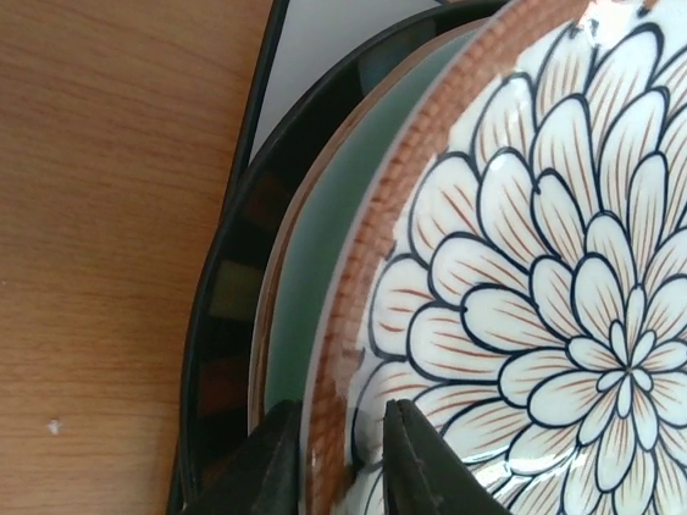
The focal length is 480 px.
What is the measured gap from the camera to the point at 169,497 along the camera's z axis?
121 millimetres

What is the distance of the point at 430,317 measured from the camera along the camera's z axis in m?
0.100

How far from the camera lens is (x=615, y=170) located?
12.1 cm

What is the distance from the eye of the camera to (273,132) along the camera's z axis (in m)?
0.107

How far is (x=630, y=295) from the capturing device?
5.04 inches

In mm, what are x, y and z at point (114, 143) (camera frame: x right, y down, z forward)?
(-61, -30, 125)

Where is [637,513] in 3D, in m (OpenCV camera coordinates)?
(0.083, 0.072, 0.135)

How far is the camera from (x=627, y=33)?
0.345 feet

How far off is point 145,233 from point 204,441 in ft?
0.193

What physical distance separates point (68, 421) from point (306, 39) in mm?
116

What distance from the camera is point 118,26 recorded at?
0.412ft

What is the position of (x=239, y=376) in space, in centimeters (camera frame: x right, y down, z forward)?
(-2.2, 2.6, 10.3)

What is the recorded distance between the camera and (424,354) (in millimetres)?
100

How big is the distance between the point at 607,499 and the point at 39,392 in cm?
15.3

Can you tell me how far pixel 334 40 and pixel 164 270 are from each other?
7.7 centimetres

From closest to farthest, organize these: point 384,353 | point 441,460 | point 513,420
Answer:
point 441,460, point 384,353, point 513,420

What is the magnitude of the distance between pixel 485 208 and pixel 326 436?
59 millimetres

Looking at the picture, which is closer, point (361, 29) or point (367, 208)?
point (367, 208)

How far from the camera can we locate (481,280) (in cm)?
10.7

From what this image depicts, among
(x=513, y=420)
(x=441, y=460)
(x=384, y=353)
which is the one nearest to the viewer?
(x=441, y=460)

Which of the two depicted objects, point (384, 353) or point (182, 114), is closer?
point (384, 353)

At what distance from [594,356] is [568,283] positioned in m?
0.022

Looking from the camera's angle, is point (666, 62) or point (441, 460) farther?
point (666, 62)
